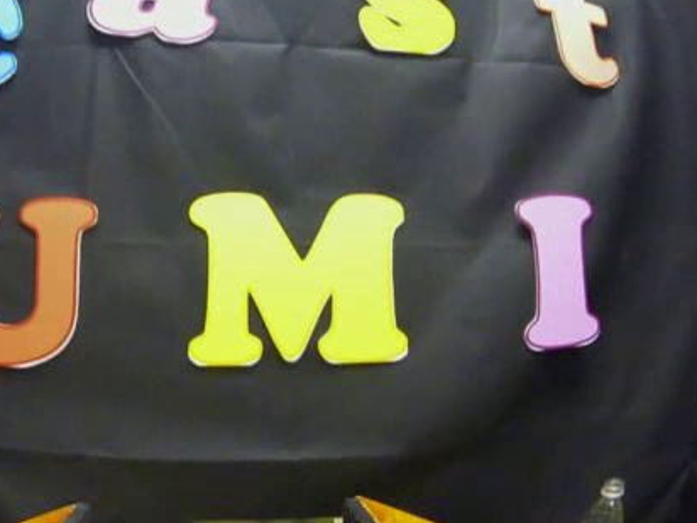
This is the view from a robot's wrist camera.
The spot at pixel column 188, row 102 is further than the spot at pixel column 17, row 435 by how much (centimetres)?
Around 15.2 centimeters, I think.
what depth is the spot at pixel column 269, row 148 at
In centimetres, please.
Close to 85.1 centimeters.
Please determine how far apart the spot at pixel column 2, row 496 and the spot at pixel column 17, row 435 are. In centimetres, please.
~12.7 centimeters
